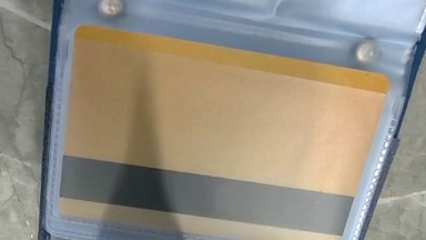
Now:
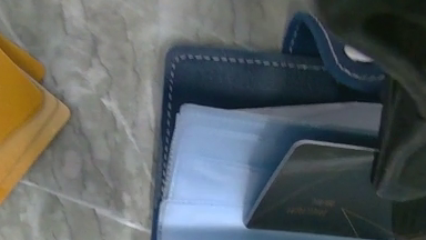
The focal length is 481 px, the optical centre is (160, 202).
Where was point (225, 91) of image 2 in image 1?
out of view
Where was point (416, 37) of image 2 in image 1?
moved
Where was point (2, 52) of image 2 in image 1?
out of view
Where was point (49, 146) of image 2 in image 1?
out of view
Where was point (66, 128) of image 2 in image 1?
out of view
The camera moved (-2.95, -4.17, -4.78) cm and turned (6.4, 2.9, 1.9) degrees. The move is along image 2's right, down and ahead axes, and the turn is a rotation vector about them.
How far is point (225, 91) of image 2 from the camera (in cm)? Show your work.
In image 1: out of view, so can't triangulate
Estimated depth ≈ 17.0 cm
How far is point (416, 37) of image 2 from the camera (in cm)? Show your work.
In image 1: it moved, so can't triangulate
Estimated depth ≈ 6.3 cm
